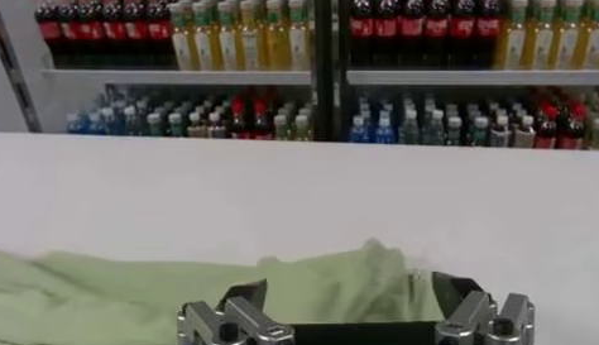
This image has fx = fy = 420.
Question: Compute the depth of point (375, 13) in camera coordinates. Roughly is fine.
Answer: roughly 120cm

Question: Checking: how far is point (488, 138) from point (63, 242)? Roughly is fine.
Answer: roughly 120cm

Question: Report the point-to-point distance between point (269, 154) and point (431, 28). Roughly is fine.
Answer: roughly 83cm

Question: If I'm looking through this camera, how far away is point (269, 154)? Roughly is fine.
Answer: roughly 58cm

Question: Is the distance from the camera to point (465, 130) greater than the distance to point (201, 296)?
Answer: yes

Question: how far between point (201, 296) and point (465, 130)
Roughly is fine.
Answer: roughly 118cm

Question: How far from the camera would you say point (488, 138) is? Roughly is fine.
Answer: roughly 128cm

